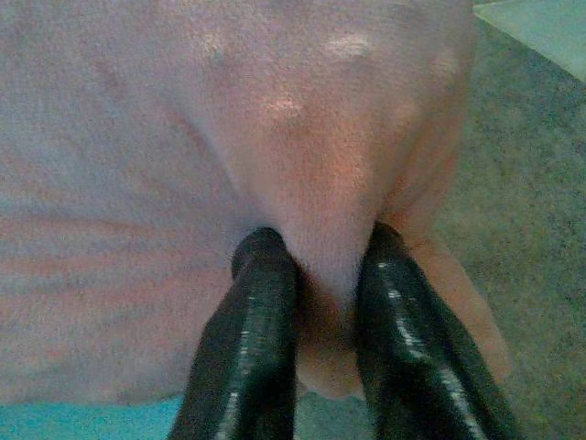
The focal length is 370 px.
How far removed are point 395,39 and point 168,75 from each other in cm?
4.8

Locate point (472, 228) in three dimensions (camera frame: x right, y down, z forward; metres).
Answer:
(0.191, 0.012, 0.397)

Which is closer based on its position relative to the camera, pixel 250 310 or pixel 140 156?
pixel 250 310

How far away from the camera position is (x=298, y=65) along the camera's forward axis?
74 mm

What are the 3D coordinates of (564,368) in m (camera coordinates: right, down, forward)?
(0.253, 0.141, 0.348)

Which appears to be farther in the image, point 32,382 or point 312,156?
point 32,382

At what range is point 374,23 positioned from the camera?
0.251ft

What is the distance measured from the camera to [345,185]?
7.3 cm

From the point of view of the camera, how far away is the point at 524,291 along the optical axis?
0.38 metres

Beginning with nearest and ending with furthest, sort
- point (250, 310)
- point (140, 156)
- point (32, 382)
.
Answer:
point (250, 310)
point (140, 156)
point (32, 382)

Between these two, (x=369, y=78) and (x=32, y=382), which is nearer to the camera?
(x=369, y=78)

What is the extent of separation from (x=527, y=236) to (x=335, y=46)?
0.39 m

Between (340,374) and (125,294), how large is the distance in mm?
65

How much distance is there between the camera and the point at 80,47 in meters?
0.08

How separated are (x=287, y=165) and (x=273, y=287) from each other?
0.02 metres

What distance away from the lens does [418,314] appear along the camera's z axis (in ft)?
0.21

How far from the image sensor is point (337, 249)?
0.243ft

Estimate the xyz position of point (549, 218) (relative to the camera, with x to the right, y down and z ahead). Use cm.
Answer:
(26.4, 0.1, 38.2)

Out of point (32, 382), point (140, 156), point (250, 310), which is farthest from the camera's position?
point (32, 382)

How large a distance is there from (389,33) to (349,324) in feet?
0.20

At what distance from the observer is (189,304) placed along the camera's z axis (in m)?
0.11

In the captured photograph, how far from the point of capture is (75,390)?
0.375 feet
